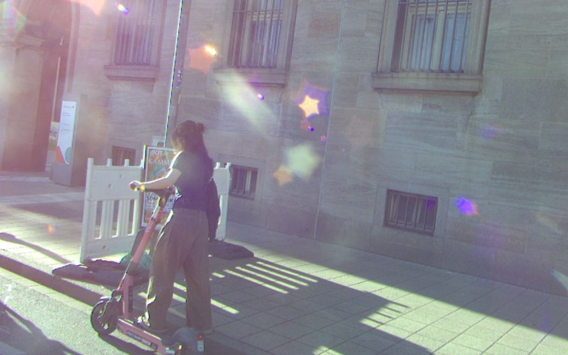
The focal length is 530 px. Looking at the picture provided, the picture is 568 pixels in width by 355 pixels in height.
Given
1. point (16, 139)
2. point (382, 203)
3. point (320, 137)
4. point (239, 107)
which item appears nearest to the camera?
point (382, 203)

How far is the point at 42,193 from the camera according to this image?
11272mm

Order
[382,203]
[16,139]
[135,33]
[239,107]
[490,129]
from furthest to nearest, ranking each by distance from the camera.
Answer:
[16,139] → [135,33] → [239,107] → [382,203] → [490,129]

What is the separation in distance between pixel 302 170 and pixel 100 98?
18.9 feet

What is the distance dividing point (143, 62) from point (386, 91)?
584cm

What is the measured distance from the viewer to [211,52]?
397 inches

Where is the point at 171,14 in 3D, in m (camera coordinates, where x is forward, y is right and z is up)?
(10.91, -2.19, 3.12)

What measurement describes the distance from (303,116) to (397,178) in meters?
2.03

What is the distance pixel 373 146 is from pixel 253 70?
301 cm

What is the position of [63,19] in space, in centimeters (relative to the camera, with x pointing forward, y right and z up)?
(1566, -598, 423)

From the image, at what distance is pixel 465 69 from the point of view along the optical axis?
729 centimetres

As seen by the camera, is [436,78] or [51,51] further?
[51,51]

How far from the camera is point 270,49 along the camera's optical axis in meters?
9.33

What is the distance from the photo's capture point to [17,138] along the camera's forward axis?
15.0 metres

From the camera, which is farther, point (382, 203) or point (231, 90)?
point (231, 90)

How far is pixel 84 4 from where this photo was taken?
12873 millimetres

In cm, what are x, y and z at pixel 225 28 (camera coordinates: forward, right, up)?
(983, -103, 260)

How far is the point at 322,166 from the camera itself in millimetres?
8403

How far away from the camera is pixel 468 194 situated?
6847mm

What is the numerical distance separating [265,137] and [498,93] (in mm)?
4046

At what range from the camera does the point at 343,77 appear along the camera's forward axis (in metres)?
8.19

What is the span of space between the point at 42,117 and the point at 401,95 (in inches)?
453

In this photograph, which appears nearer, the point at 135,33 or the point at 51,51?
the point at 135,33
